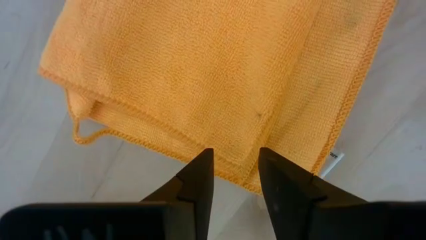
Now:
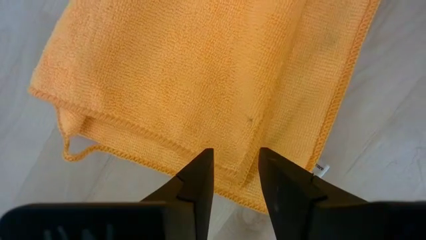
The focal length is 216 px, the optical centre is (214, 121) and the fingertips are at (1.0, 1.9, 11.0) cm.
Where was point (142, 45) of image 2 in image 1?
[152, 29]
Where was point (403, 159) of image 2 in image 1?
out of view
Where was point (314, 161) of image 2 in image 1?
[329, 148]
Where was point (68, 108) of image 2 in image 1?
[75, 90]
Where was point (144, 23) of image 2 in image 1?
[155, 5]
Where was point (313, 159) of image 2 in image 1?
[328, 147]
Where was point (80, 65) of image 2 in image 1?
[89, 46]
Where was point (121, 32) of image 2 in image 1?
[131, 14]
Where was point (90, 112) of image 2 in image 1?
[97, 96]
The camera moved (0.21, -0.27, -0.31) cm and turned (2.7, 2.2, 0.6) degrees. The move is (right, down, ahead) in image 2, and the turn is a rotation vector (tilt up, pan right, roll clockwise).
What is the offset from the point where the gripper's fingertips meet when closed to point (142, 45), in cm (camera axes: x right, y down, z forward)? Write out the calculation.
In image 1: (152, 29)
Lens distortion: small
Corrected for the turn = (152, 29) rotated by (-2.7, -2.2, -0.6) degrees = (143, 40)
Parallax in y = 40 - 45 = -5 px, too small to triangulate
Estimated depth: about 13.6 cm
Right of the camera = (x - centre x) * depth / focal length = (142 - 214) * 13.6 / 216 = -4.5 cm
Down from the camera = (y - centre y) * depth / focal length = (45 - 121) * 13.6 / 216 = -4.8 cm
Offset = (right, down, depth) - fingertips = (-4.5, -4.8, 13.6) - (1.0, 1.9, 11.0) = (-5.5, -6.7, 2.6) cm
Is that point where the fingertips would close? no
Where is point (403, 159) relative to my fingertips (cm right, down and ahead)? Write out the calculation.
In image 1: out of view, so can't triangulate
Estimated depth: about 13.7 cm
Right of the camera = (x - centre x) * depth / focal length = (403 - 214) * 13.7 / 216 = 12.0 cm
Down from the camera = (y - centre y) * depth / focal length = (159 - 121) * 13.7 / 216 = 2.4 cm
Offset = (right, down, depth) - fingertips = (12.0, 2.4, 13.7) - (1.0, 1.9, 11.0) = (11.0, 0.5, 2.7) cm
Is that point where the fingertips would close? no
